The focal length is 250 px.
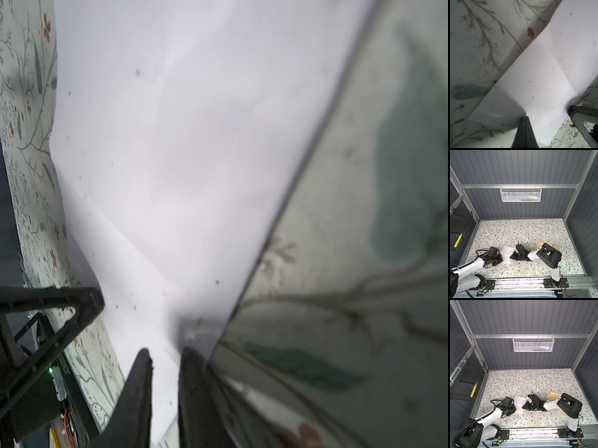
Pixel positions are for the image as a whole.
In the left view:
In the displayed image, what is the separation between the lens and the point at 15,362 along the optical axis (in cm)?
13.0

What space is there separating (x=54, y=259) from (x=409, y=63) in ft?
0.884

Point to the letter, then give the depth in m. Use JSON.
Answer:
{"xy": [188, 155], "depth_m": 0.066}

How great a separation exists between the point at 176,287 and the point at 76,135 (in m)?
0.093

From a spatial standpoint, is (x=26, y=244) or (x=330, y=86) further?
(x=26, y=244)

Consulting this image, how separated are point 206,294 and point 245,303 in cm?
1.3

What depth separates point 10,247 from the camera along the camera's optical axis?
44.1cm

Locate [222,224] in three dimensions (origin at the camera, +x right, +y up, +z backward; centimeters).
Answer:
(-0.1, 0.0, -6.8)

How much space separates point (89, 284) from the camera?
0.158 metres

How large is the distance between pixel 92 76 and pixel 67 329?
0.129 metres

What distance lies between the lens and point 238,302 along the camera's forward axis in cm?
7.3

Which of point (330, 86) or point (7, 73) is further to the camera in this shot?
point (7, 73)

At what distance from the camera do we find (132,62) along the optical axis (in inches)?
2.78

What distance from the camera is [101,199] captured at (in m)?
0.110

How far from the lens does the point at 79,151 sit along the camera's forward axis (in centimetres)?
11.7

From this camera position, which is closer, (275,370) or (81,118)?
(275,370)

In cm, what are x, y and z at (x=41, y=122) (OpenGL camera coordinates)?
(-14.1, 7.4, -16.6)

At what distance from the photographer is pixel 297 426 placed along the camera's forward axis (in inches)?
2.75
